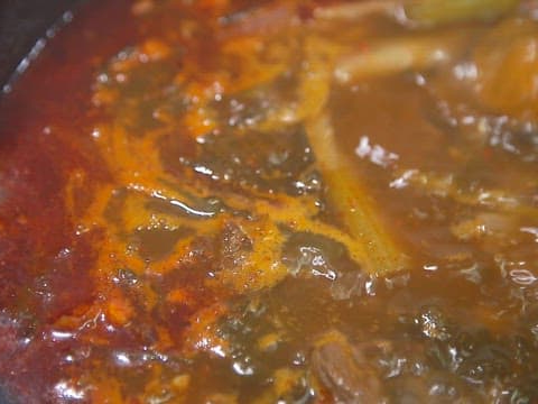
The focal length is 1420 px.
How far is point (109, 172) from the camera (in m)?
0.469
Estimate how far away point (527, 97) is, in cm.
48.4
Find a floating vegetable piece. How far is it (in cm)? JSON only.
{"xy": [354, 203], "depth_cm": 46.0}
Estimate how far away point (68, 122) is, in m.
0.485
